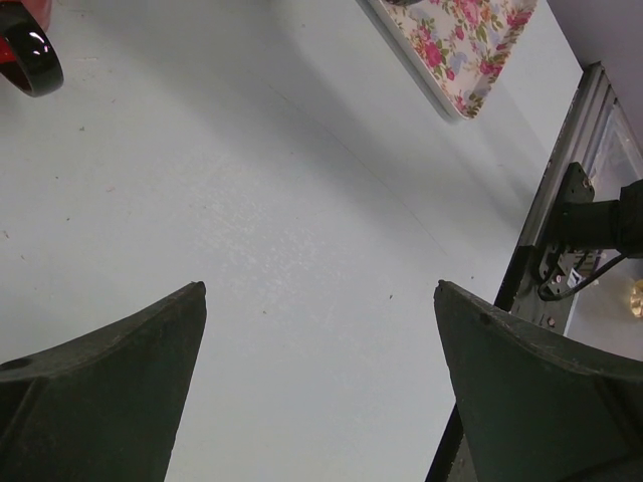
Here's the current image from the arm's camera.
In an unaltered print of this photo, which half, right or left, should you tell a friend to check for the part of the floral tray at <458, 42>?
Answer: Right.
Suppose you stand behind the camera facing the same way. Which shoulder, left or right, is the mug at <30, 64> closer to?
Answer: Left.
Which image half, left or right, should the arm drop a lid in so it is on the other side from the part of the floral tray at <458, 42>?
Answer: Left.
